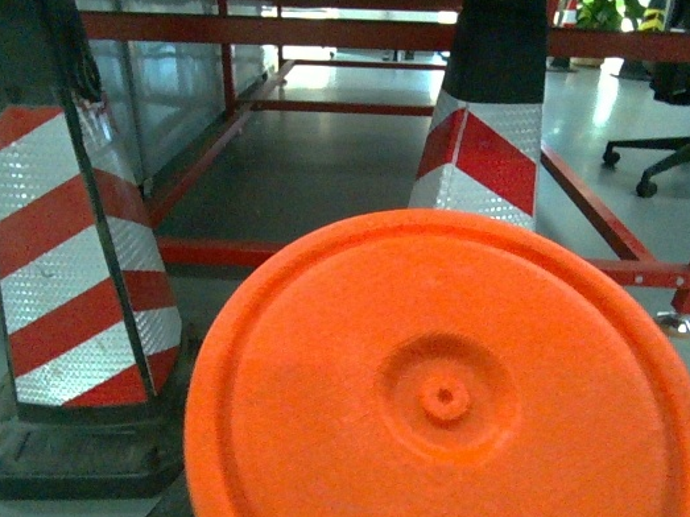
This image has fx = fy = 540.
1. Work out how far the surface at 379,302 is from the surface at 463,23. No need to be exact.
66 centimeters
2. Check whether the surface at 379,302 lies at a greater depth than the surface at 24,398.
no
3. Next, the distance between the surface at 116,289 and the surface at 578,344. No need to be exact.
69 centimeters
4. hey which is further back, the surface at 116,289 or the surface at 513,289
the surface at 116,289
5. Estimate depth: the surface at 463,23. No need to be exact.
64 centimeters
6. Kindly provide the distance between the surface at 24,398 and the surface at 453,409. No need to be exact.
82 centimeters
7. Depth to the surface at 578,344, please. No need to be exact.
6 centimeters
